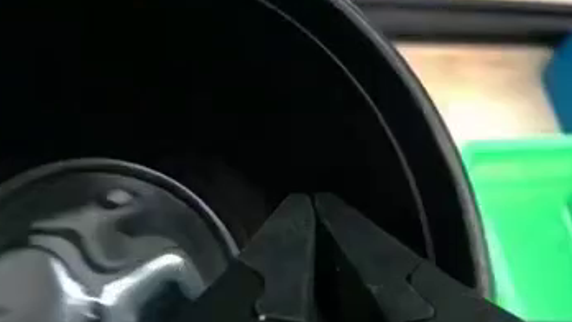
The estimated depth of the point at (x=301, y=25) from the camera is 12.5 cm.
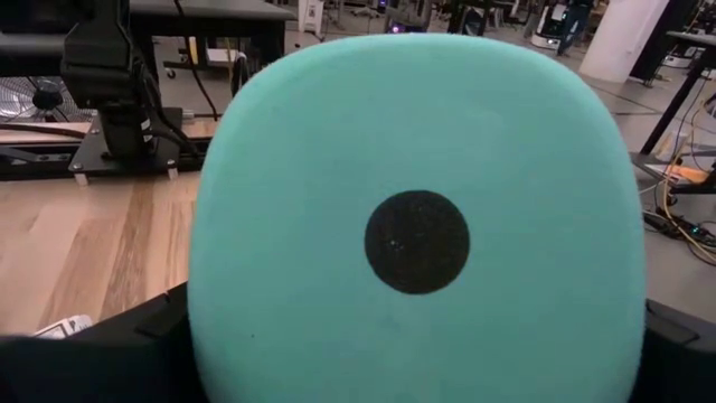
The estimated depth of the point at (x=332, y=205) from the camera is 6.1 cm.
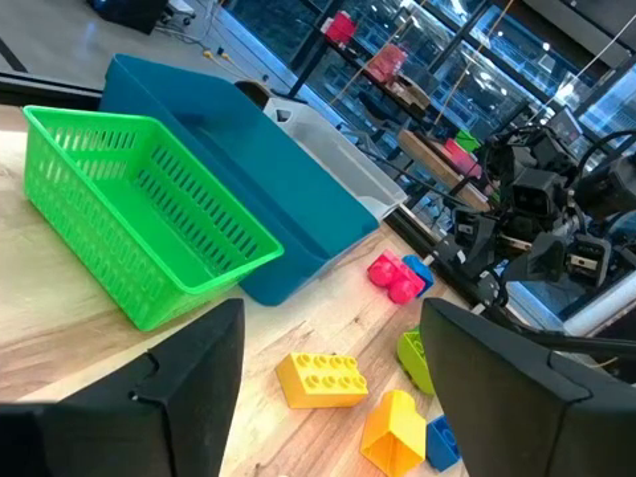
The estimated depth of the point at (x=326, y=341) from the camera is 36.8 cm.
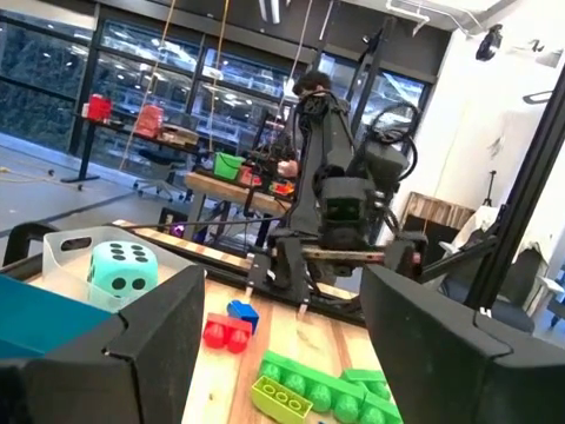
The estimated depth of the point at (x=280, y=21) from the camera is 455.2 cm.
